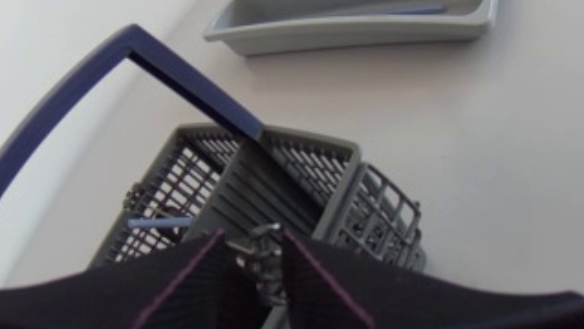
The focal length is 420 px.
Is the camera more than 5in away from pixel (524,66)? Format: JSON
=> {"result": true}
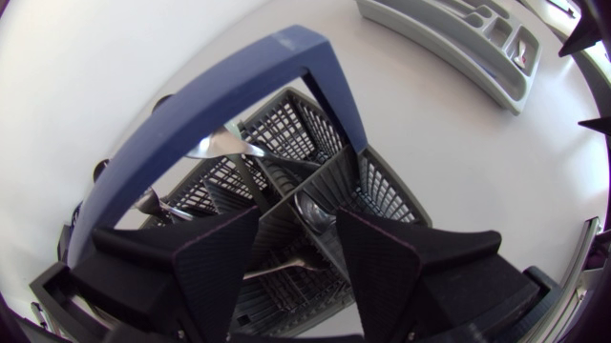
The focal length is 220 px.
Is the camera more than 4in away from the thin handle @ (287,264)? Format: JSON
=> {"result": true}
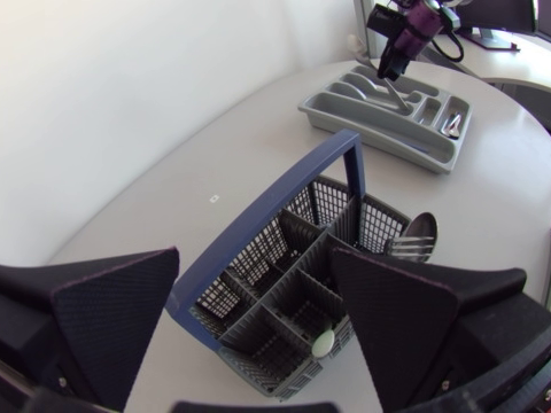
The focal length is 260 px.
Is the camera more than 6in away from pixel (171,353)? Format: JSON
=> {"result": true}
